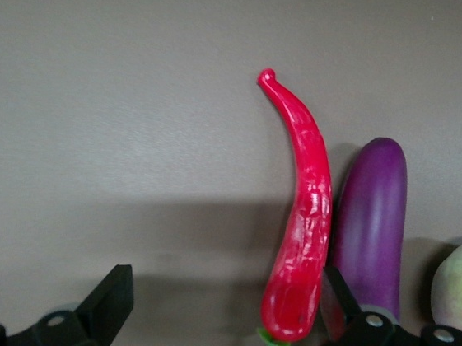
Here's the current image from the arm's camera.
Question: which way to nudge the arm for the curved red chili pepper @ [291, 294], left or right
Answer: right

Question: I'm aiming for the long glossy purple eggplant @ [366, 238]: left or right from here?
Answer: right

Question: What's the approach distance from the fingertips to the curved red chili pepper @ [291, 294]?
Answer: 0.5 in

Question: Teleop check: in the wrist view, should I jog up or down to line up with the long glossy purple eggplant @ [366, 238], and how far?
Answer: 0.4 in up

